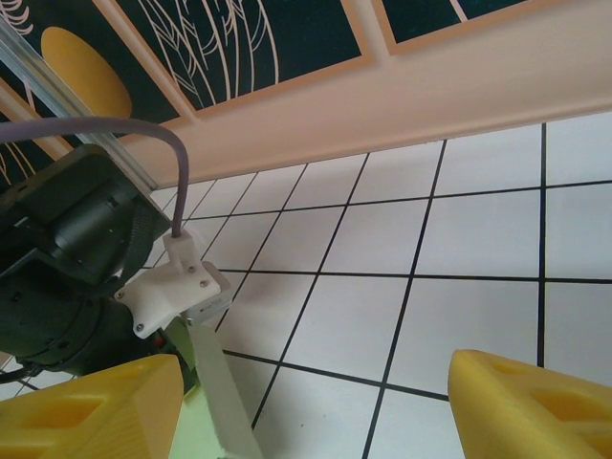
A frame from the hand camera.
Query: please estimate depth for the spot at pixel (16, 248)
Result: 7.6 inches.
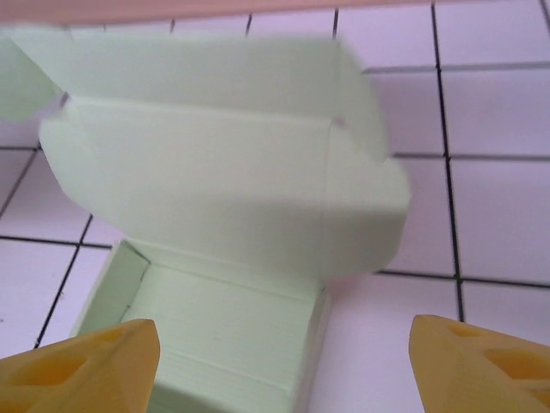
Query: please estimate depth for the spot at pixel (392, 188)
Result: 5.8 inches.
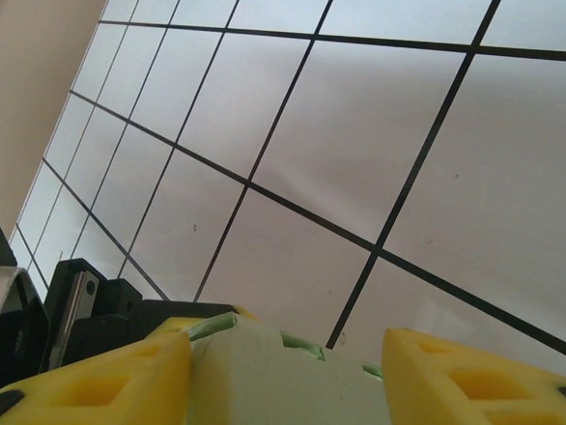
Query: please estimate depth for the spot at pixel (299, 260)
Result: 8.1 inches.
